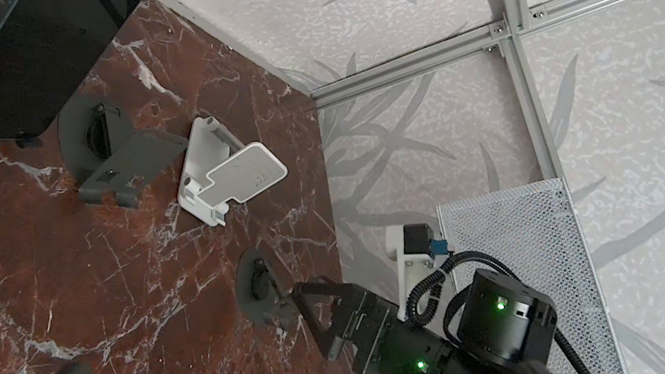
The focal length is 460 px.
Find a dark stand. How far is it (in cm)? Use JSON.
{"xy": [114, 157], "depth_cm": 36.5}
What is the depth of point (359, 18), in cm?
72.8
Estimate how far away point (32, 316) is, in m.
0.32
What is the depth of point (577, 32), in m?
0.75
